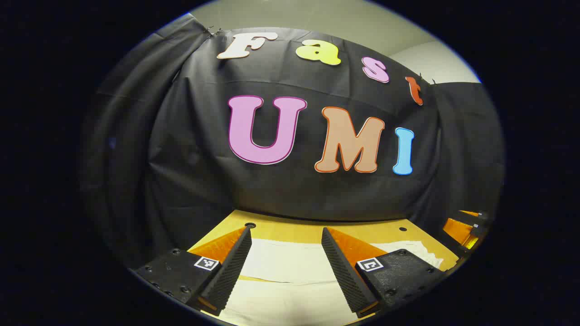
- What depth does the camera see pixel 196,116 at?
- Close to 49.0 cm.
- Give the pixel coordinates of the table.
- 290,228
